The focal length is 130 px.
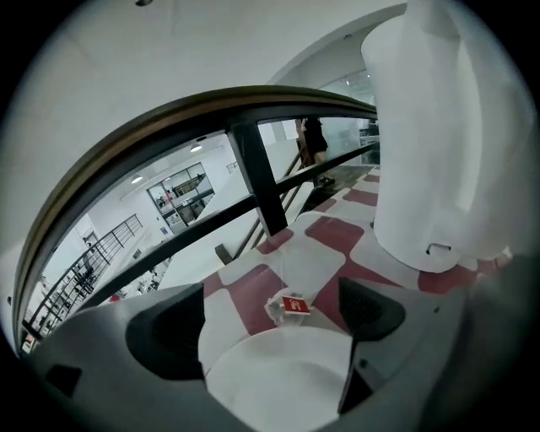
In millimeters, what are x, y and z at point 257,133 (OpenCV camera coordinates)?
(-29, -177, 237)

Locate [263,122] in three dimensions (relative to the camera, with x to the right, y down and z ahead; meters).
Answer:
(-0.018, -0.217, 0.249)

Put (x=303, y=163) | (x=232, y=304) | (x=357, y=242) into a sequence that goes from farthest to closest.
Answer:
(x=303, y=163)
(x=357, y=242)
(x=232, y=304)

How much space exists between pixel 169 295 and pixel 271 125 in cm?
339.1

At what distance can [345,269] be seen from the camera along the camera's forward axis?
0.133m

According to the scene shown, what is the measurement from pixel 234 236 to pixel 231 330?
186.3 cm

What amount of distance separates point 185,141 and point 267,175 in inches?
6.94

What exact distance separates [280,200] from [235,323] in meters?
0.264

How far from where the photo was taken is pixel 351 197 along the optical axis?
0.860 ft

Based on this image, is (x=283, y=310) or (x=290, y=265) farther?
(x=290, y=265)

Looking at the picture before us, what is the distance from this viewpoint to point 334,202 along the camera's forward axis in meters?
0.265

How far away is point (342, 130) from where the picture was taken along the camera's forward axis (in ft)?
9.159

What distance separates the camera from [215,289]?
0.163 metres

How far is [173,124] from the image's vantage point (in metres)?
0.146

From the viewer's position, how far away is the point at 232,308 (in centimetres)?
13.2

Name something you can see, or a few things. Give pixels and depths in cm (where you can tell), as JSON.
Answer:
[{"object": "white plate", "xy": [278, 379]}, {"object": "tea bag", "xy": [292, 306], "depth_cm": 11.2}]

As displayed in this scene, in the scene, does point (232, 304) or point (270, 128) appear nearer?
point (232, 304)

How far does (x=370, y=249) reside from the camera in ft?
0.463
